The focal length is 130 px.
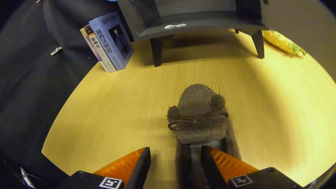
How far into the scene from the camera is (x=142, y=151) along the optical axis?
0.14 meters

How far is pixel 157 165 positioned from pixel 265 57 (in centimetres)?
42.3

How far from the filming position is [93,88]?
0.42 meters

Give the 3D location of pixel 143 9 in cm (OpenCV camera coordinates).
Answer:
(-8.2, -30.4, 31.6)

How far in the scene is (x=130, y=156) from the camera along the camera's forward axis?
123mm

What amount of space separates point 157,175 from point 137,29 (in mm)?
361

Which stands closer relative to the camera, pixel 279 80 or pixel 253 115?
pixel 253 115

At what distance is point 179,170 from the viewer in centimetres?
16.1

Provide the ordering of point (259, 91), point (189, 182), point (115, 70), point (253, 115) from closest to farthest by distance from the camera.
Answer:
point (189, 182) < point (253, 115) < point (259, 91) < point (115, 70)

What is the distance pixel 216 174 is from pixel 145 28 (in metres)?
0.40

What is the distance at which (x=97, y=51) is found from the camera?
0.39 meters

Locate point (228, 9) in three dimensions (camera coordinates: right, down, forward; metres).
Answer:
(0.257, -0.436, 0.406)

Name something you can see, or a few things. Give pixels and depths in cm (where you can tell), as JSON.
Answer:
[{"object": "fuzzy brown slipper", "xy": [199, 116]}, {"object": "wooden floor", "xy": [275, 108], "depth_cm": 18.2}]

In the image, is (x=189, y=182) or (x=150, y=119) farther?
(x=150, y=119)

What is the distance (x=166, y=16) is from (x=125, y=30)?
197 mm

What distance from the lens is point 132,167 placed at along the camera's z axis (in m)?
0.10

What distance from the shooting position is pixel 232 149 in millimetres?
162

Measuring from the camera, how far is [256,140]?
157 mm
